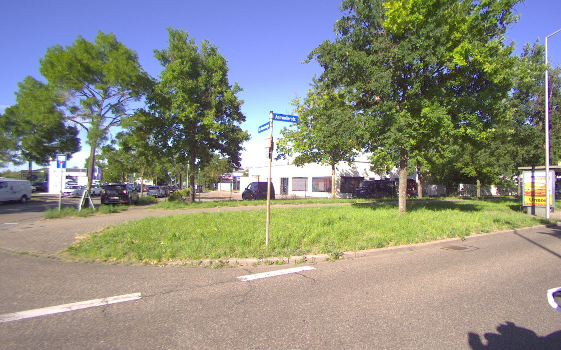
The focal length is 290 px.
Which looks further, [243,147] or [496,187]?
[496,187]

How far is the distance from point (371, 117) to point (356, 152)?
13.0 meters

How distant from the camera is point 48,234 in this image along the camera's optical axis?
8593mm

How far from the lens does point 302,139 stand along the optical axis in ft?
86.7

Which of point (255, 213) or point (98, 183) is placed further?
point (98, 183)

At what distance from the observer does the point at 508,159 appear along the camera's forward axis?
19333 mm

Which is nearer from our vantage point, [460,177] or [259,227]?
[259,227]

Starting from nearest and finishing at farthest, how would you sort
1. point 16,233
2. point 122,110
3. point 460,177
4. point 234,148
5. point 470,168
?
1. point 16,233
2. point 122,110
3. point 234,148
4. point 470,168
5. point 460,177

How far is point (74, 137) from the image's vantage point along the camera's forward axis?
94.1 feet

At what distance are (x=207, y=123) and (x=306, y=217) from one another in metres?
7.57

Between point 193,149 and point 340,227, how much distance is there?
13046mm

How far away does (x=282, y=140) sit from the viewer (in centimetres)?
2306

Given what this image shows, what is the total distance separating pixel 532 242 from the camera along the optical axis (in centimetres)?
770

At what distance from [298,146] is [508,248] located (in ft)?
55.1

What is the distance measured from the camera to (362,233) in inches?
311

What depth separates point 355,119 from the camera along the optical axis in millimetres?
11257

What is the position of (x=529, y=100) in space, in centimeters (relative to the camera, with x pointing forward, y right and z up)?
(1941, 1662, 500)

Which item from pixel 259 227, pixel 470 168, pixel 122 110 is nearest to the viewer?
pixel 259 227

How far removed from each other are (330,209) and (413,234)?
20.5ft

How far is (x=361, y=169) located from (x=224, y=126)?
24.1m

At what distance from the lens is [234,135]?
689 inches

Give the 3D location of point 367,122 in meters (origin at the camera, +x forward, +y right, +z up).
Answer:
(11.15, 3.28, 2.02)

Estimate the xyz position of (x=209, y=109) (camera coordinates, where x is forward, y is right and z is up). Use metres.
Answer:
(16.45, -4.17, 3.71)
